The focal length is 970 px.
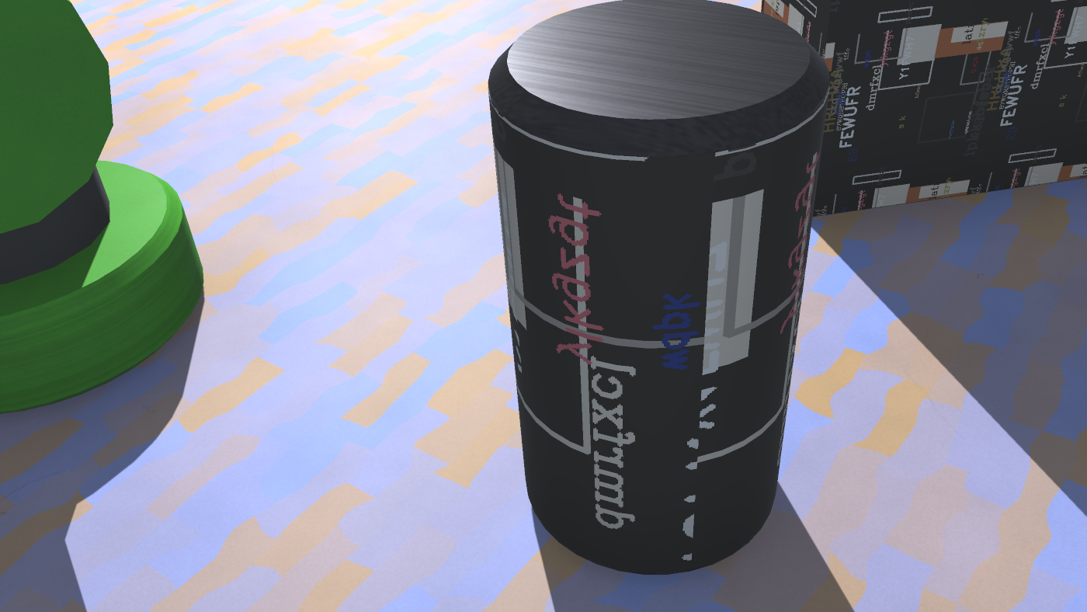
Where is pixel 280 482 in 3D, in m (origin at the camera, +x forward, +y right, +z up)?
(0.270, -0.073, -0.049)

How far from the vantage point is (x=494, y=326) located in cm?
32.0

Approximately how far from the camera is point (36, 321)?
0.925 ft

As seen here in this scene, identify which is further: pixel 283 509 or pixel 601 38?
pixel 283 509

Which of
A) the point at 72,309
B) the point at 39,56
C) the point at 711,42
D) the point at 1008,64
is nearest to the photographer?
the point at 711,42

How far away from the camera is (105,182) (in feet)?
1.117

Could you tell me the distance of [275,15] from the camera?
561 millimetres

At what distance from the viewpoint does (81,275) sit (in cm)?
29.4

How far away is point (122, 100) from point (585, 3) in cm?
25.1

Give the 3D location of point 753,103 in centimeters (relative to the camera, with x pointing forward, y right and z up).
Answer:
(16.8, 3.6, 3.5)

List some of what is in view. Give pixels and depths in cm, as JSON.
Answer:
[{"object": "can", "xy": [655, 268], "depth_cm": 17.9}]

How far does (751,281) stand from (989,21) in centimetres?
19.8

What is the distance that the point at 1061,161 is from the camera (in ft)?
1.198

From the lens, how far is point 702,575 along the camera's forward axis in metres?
0.238

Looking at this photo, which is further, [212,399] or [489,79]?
[212,399]

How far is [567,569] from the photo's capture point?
24.1 cm

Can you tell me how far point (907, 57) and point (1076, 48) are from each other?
0.206ft

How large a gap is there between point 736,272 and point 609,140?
0.037 m
